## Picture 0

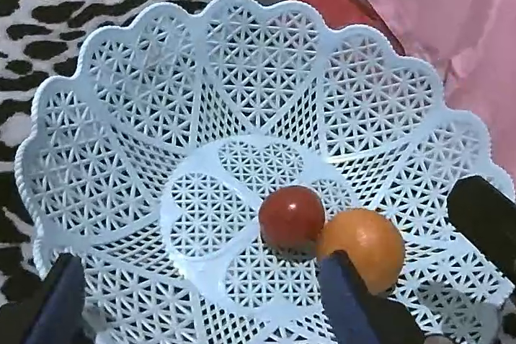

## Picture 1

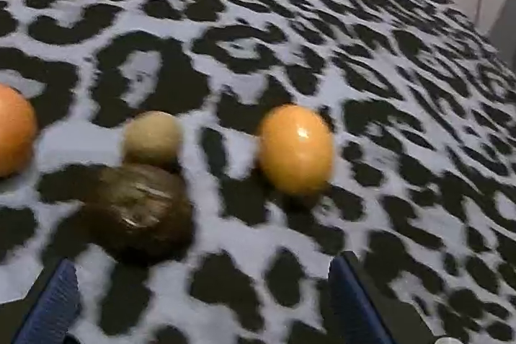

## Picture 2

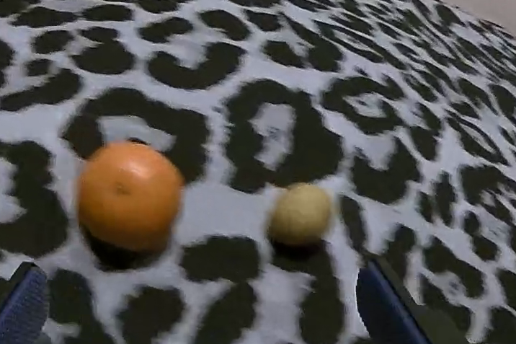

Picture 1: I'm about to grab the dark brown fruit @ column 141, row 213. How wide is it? Measured across, the dark brown fruit @ column 141, row 213 comes to 4.3 centimeters.
